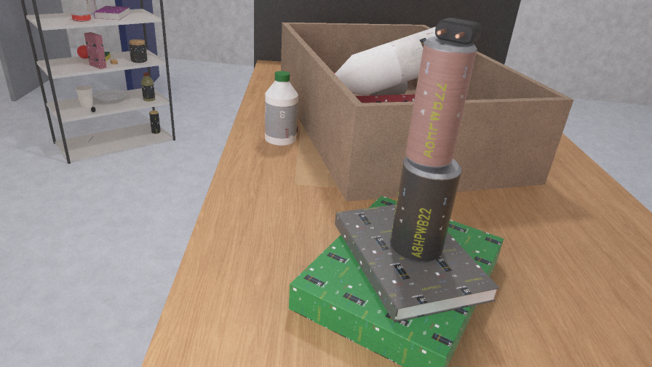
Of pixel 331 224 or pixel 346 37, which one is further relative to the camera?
pixel 346 37

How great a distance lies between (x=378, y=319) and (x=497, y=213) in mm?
384

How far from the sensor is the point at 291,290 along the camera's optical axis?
567 millimetres

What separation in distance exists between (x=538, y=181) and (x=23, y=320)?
1645mm

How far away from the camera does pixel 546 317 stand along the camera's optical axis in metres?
0.604

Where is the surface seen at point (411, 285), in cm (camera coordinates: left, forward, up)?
(-9.7, 54.4, -11.6)

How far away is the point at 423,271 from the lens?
1.864 ft

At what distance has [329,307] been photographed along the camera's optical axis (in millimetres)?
544

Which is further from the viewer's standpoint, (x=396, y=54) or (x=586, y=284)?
(x=396, y=54)

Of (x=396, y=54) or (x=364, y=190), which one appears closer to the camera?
(x=364, y=190)

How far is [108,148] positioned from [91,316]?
1.319 meters

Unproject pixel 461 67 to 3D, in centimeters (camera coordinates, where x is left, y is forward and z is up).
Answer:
(-13.4, 47.4, 11.5)

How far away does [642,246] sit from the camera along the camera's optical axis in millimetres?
757

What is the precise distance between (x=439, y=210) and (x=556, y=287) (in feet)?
0.805

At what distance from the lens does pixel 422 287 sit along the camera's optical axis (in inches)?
21.39

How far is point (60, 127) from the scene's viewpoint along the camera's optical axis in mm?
2447

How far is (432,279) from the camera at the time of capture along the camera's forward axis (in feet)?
1.826

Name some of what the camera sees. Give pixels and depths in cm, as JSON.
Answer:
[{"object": "plug", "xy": [458, 30], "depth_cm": 47.5}, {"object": "bottle", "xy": [281, 111], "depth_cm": 95.0}, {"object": "can", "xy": [423, 210], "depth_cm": 54.2}, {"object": "book", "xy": [409, 278], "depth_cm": 55.5}]
